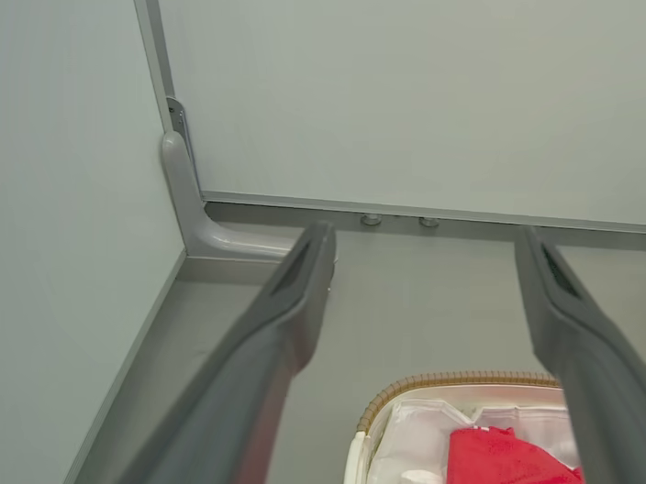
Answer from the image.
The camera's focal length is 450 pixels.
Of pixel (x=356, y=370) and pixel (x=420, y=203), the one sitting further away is pixel (x=420, y=203).
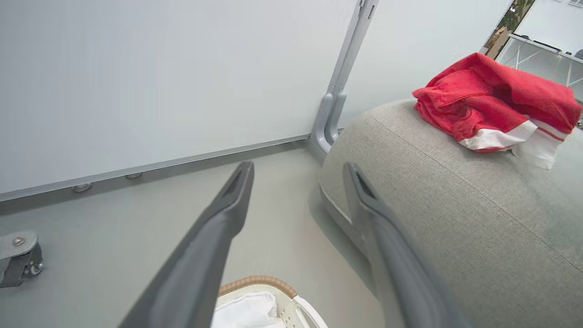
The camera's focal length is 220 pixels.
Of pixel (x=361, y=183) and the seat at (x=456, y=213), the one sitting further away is the seat at (x=456, y=213).
